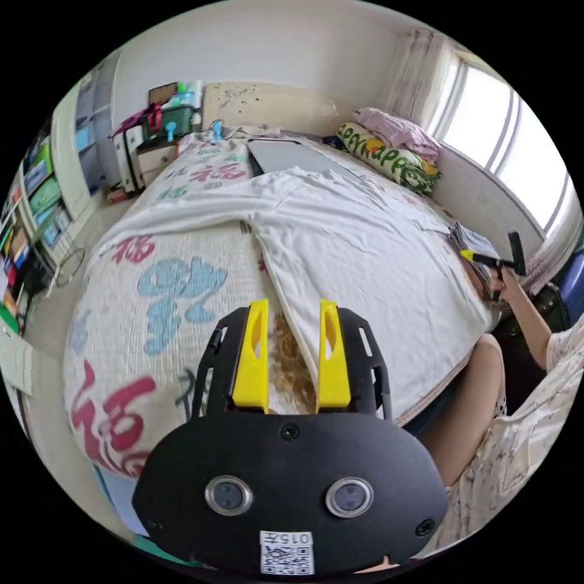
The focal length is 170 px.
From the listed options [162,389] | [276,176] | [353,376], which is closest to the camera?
[353,376]

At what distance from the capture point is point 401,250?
0.418m

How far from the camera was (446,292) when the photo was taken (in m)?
0.372

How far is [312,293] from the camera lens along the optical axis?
0.293 metres

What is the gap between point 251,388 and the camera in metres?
0.065

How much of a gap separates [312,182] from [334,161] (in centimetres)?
73.6

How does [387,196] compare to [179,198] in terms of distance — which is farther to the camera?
[387,196]

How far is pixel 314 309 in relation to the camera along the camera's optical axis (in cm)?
27.6

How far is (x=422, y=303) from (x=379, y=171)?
5.001 ft

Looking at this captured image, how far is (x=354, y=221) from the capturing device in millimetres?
444

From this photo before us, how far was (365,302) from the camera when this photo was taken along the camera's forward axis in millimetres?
301

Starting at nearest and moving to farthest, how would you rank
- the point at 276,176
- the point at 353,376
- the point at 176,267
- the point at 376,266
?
the point at 353,376, the point at 176,267, the point at 376,266, the point at 276,176

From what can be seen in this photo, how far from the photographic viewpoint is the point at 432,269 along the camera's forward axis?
0.411m

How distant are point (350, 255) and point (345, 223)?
4.98 inches

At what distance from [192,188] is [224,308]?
1.703ft

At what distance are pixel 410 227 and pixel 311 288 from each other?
50.9 cm

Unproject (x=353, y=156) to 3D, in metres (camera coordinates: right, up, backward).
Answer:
(0.626, 1.504, -1.397)

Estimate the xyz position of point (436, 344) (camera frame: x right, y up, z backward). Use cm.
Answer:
(30.2, -9.9, -28.3)

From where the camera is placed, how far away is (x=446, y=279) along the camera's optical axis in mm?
405

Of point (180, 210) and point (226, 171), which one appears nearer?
point (180, 210)

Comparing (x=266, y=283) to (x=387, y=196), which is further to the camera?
(x=387, y=196)

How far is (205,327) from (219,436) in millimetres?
225

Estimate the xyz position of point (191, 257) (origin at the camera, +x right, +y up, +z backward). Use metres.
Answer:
(-0.211, 0.082, -0.307)
